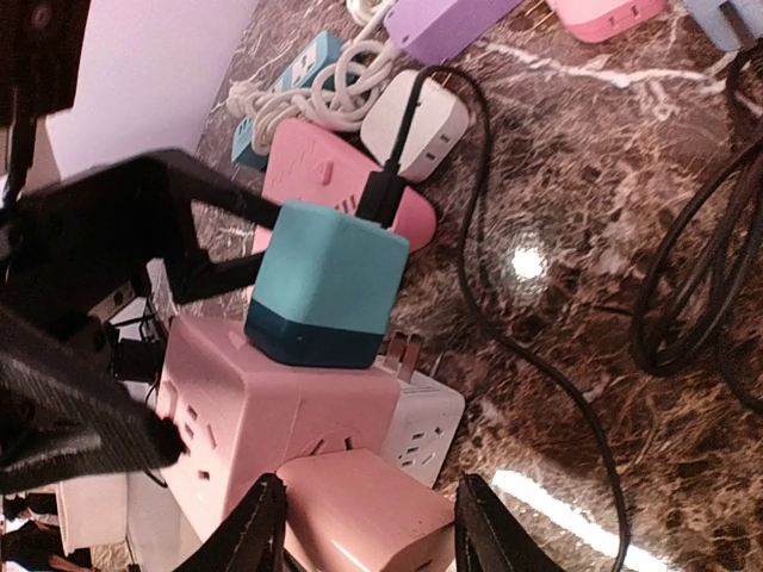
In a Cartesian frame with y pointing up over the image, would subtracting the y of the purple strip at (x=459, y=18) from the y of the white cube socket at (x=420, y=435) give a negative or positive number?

Negative.

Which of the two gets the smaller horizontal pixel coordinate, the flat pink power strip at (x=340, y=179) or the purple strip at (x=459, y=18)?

The flat pink power strip.

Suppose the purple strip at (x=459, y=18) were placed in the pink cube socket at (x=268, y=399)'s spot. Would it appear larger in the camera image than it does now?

Yes.

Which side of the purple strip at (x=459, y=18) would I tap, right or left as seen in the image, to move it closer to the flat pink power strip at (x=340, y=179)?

Right.

